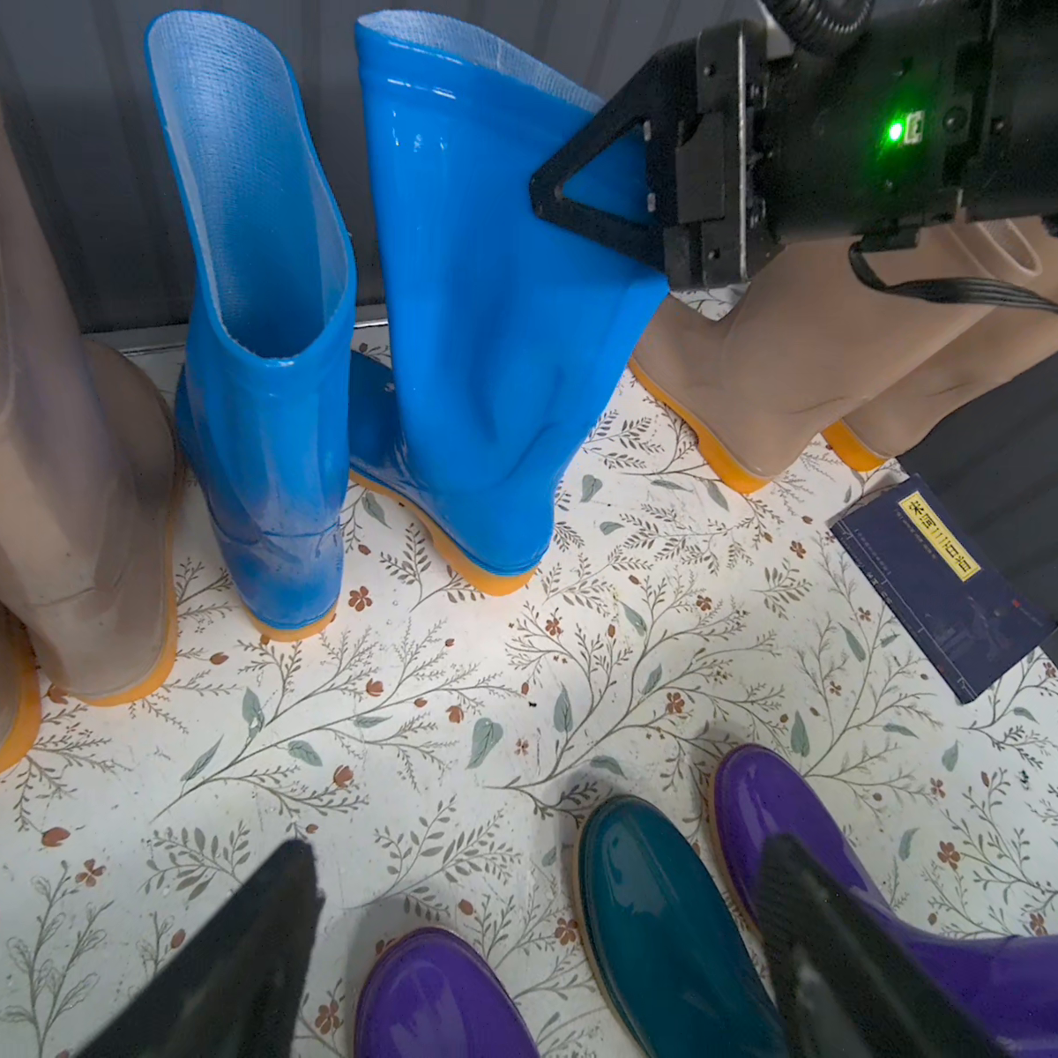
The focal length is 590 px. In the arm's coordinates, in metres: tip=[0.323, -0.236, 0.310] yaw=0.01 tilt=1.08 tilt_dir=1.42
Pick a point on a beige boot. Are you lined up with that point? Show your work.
Beige boot: pixel (31, 424)
Where the gripper would land if lowered straight down: (385, 921)
Offset right in the image ≈ -0.127 m
Offset up in the image ≈ 0.100 m
Image right, in the arm's axes = (cos(yaw), sin(yaw)) = (cos(0.01), sin(0.01)) = (1.000, 0.010)
Image up, in the arm's axes = (-sin(yaw), cos(yaw)) = (-0.010, 1.000)
Move = offset right × image right + offset up × image up = -0.127 × (1.000, 0.010) + 0.100 × (-0.010, 1.000) = (-0.128, 0.099) m
New position = tip + move = (0.323, -0.236) + (-0.128, 0.099) = (0.195, -0.137) m
Distance to move = √((-0.128)² + 0.099²) = 0.162 m
Lined up (within 0.02 m)? 0.162 ≥ 0.02, so no
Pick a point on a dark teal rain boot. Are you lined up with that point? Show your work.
Dark teal rain boot: pixel (677, 979)
Where the gripper would land if lowered straight down: (385, 921)
Offset right in the image ≈ 0.150 m
Offset up in the image ≈ -0.024 m
Image right, in the arm's axes = (cos(yaw), sin(yaw)) = (cos(0.01), sin(0.01)) = (1.000, 0.010)
Image up, in the arm's axes = (-sin(yaw), cos(yaw)) = (-0.010, 1.000)
Move = offset right × image right + offset up × image up = 0.150 × (1.000, 0.010) + (-0.024) × (-0.010, 1.000) = (0.150, -0.022) m
New position = tip + move = (0.323, -0.236) + (0.150, -0.022) = (0.473, -0.258) m
Distance to move = √(0.150² + (-0.022)²) = 0.152 m
Lined up (within 0.02 m)? 0.152 ≥ 0.02, so no
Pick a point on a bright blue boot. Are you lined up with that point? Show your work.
Bright blue boot: pixel (518, 306)
Where the gripper would land if lowered straight down: (385, 921)
Offset right in the image ≈ 0.015 m
Offset up in the image ≈ 0.227 m
Image right, in the arm's axes = (cos(yaw), sin(yaw)) = (cos(0.01), sin(0.01)) = (1.000, 0.010)
Image up, in the arm's axes = (-sin(yaw), cos(yaw)) = (-0.010, 1.000)
Move = offset right × image right + offset up × image up = 0.015 × (1.000, 0.010) + 0.227 × (-0.010, 1.000) = (0.013, 0.227) m
New position = tip + move = (0.323, -0.236) + (0.013, 0.227) = (0.336, -0.009) m
Distance to move = √(0.013² + 0.227²) = 0.227 m
Lined up (within 0.02 m)? 0.227 ≥ 0.02, so no
